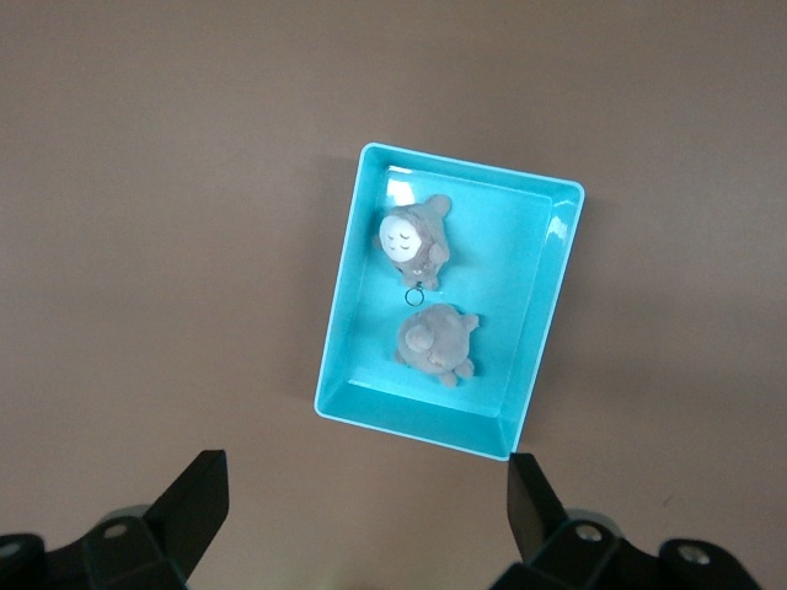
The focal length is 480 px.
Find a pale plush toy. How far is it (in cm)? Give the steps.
Pixel: (435, 334)
Opposite edges: (400, 327), (468, 353)
Span in pixels = sqrt((468 - 400)^2 + (353 - 327)^2) = 73 px
Real span ≈ 9.0 cm
Distance = focal length * real span / span in pixels = 480 * 9.0 / 73 = 59.2 cm
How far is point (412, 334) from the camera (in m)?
0.551
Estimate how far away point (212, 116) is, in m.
0.631
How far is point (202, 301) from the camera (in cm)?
67.3
